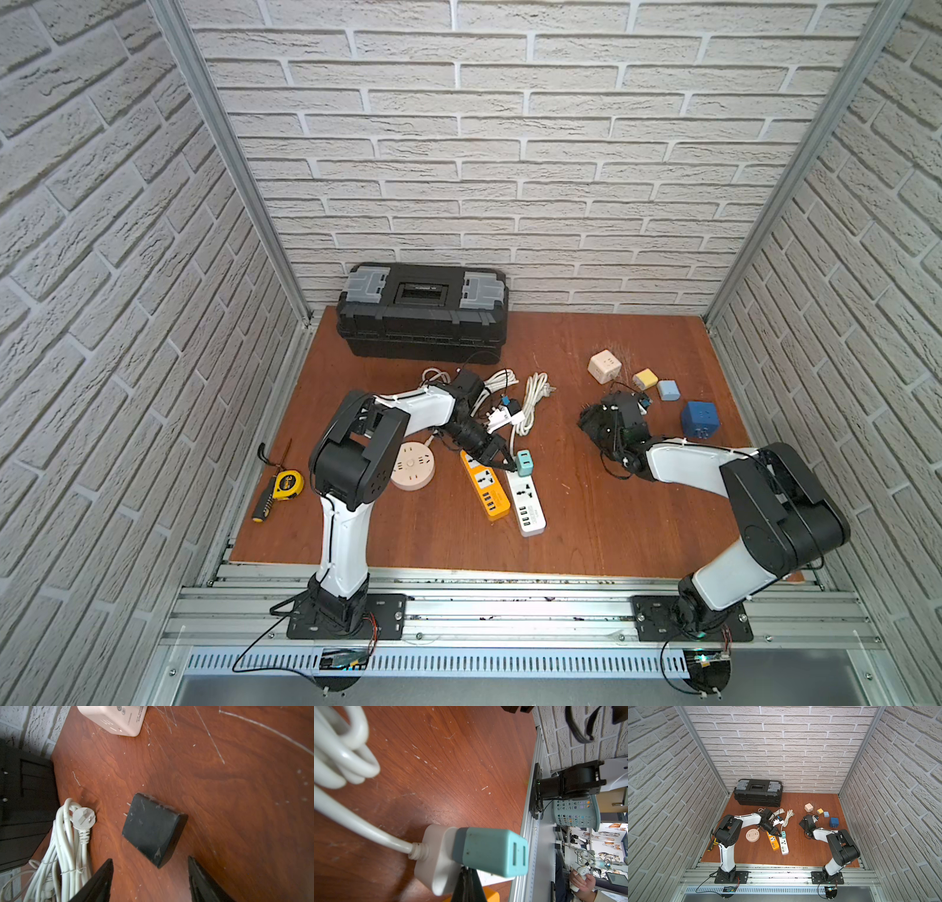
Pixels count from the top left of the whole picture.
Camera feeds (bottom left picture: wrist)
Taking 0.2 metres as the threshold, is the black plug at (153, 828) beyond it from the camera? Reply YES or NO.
NO
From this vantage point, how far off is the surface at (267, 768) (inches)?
3.0 inches
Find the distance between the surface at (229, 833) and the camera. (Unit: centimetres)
8.6 centimetres
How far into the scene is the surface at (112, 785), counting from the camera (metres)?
0.166 metres
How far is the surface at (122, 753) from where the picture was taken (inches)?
6.2 inches
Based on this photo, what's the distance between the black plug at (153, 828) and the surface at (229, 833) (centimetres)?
6.0 centimetres
